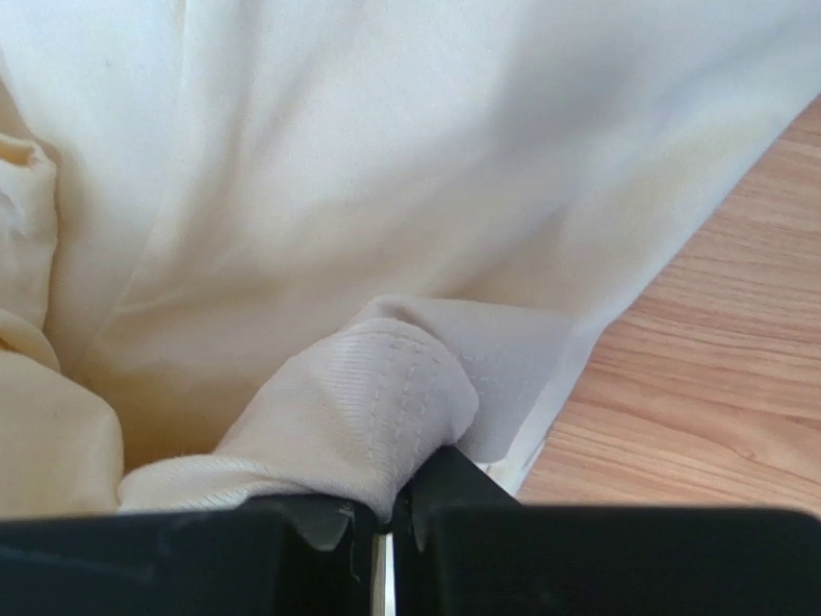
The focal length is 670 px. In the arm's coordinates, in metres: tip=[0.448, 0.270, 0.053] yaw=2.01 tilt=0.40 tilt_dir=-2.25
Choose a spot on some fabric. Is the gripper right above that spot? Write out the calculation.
Fabric: pixel (125, 156)
Where the gripper would land: (413, 322)
Offset right in the image: about -0.074 m
Offset up in the image: about 0.042 m
Image right, in the arm's axes = (cos(yaw), sin(yaw)) = (cos(2.01), sin(2.01)) = (-0.425, 0.905)
Image up, in the arm's axes = (-sin(yaw), cos(yaw)) = (-0.905, -0.425)
Move = offset right * image right + offset up * image up = -0.074 * (-0.425, 0.905) + 0.042 * (-0.905, -0.425) = (-0.007, -0.085) m
Goal = tip + move = (0.448, 0.270) + (-0.007, -0.085) = (0.441, 0.185) m
Distance to move = sqrt((-0.007)^2 + (-0.085)^2) = 0.085 m
Lined up (within 0.02 m)? 0.085 >= 0.02, so no
